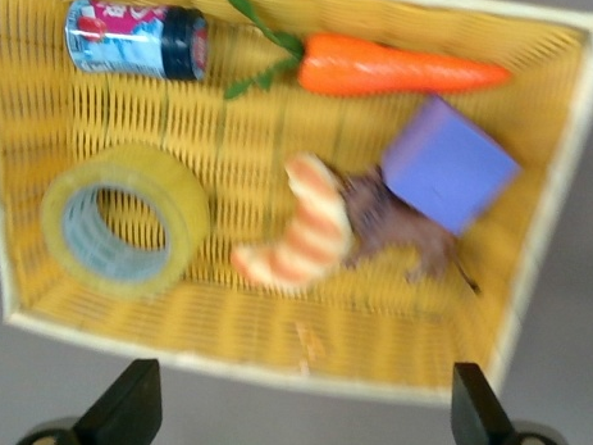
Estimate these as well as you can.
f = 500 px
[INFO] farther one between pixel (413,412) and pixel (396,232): pixel (413,412)
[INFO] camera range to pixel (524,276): 13 inches
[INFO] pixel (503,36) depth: 11 inches
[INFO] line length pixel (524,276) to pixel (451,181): 3 inches
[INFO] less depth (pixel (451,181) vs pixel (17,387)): pixel (451,181)
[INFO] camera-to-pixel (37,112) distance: 15 inches
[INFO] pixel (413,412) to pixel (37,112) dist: 16 inches
